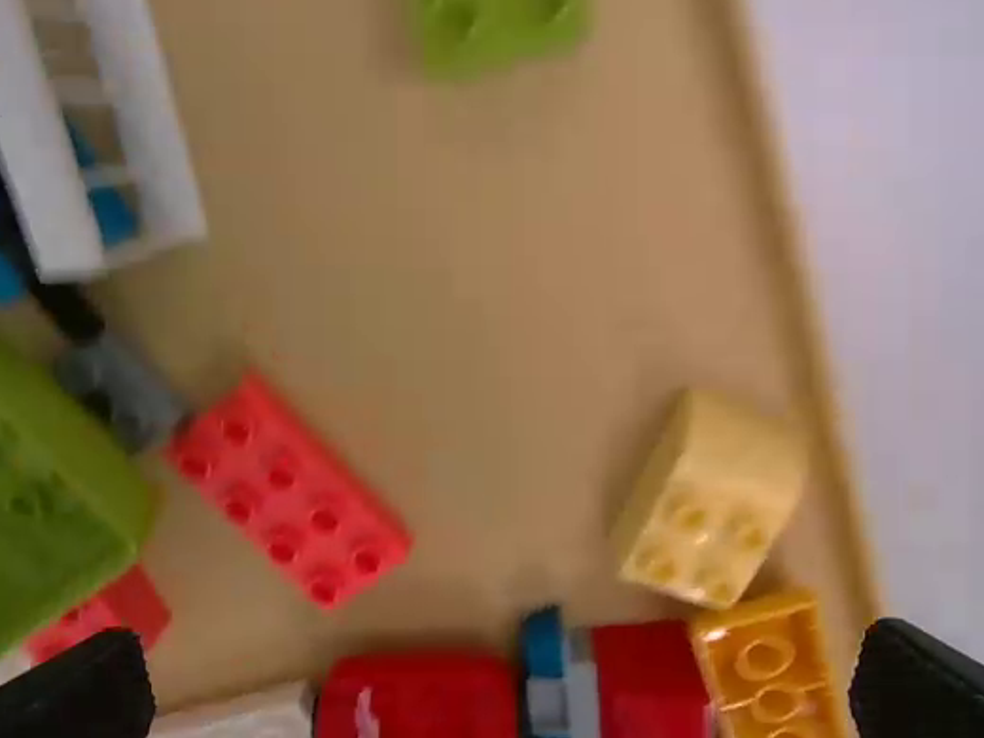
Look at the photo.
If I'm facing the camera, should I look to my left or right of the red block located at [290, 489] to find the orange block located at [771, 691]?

Left.

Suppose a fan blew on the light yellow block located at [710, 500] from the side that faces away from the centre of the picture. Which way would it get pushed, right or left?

Left.

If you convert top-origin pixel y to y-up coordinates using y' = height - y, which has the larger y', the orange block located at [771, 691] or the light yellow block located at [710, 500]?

The light yellow block.

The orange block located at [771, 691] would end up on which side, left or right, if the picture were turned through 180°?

Left.

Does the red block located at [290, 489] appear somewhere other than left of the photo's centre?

No.

